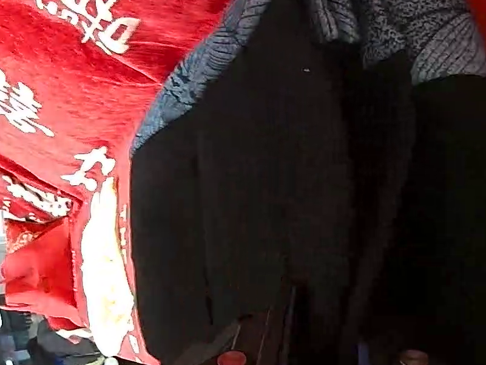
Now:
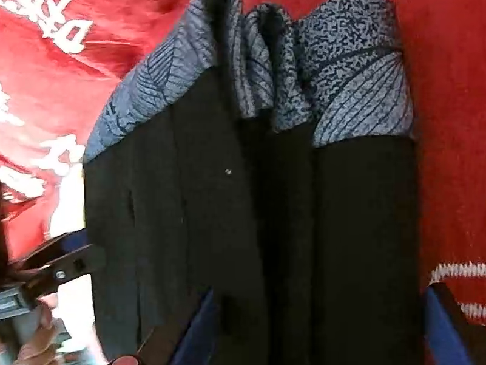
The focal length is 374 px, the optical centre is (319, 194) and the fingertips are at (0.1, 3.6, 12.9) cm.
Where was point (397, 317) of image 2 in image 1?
out of view
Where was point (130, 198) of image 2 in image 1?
[194, 165]
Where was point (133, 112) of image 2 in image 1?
[205, 69]
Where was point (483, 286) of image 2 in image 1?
out of view
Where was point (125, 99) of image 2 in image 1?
[197, 58]
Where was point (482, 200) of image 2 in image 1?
out of view
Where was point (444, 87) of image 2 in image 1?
out of view
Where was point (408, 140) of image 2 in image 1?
out of view
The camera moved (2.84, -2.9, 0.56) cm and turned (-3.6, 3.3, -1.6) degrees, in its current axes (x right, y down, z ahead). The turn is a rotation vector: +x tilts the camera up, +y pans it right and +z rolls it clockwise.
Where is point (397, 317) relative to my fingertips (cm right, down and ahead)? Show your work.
Match in image 1: out of view, so can't triangulate
Depth by eye ≈ 11.0 cm
Right of the camera ≈ 2.4 cm
Down from the camera ≈ 3.8 cm
From the fingertips = (right, down, depth) − fingertips = (2.4, 3.8, 11.0) − (0.1, 3.6, 12.9) = (2.3, 0.2, -1.9) cm
Would closing now pinch that exact spot? maybe
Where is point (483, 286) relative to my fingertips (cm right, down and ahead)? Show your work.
Match in image 1: out of view, so can't triangulate
Depth by eye ≈ 11.4 cm
Right of the camera ≈ 5.5 cm
Down from the camera ≈ 3.1 cm
From the fingertips = (right, down, depth) − fingertips = (5.5, 3.1, 11.4) − (0.1, 3.6, 12.9) = (5.4, -0.5, -1.5) cm
Would closing now pinch that exact spot? no
